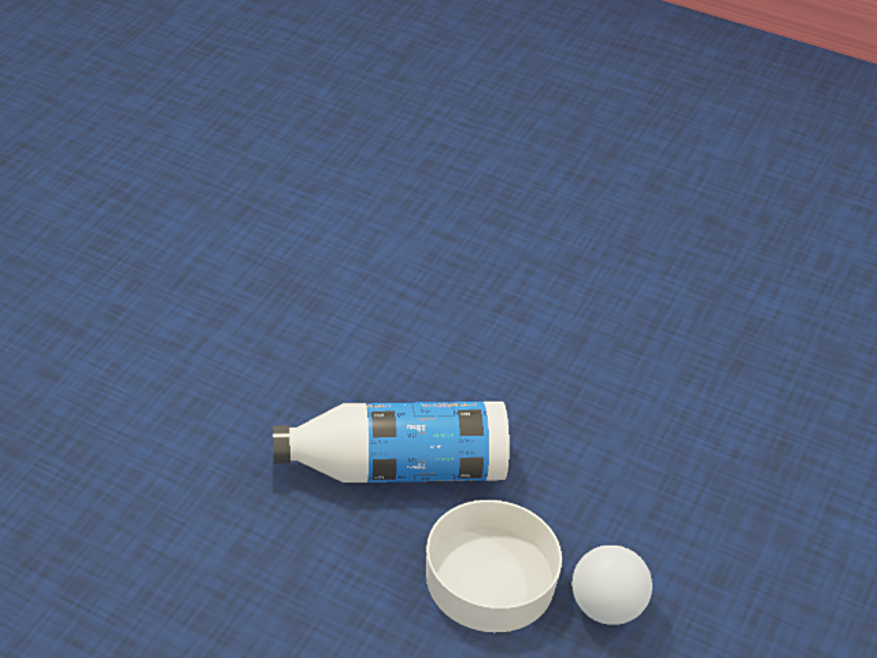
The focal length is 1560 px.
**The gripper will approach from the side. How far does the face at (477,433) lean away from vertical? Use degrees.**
59 deg

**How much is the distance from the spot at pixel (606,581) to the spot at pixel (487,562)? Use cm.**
10.4 cm

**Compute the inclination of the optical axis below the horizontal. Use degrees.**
44 deg

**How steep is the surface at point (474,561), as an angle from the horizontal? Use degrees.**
0 deg

